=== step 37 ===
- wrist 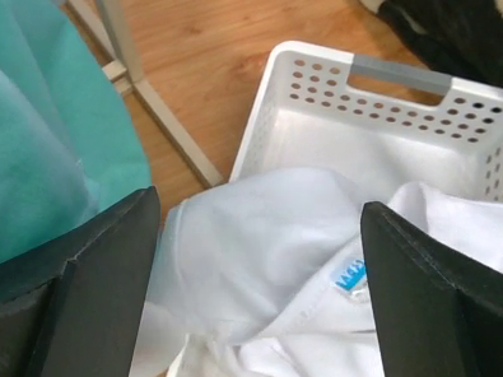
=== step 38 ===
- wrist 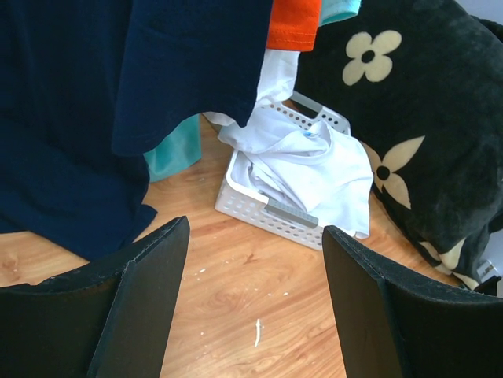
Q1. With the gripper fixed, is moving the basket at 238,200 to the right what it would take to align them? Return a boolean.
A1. True

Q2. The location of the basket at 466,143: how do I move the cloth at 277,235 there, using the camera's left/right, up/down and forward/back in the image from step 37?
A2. Right by 6.8 inches / up by 2.2 inches / forward by 5.6 inches.

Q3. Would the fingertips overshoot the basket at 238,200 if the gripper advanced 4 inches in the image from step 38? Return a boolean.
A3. False

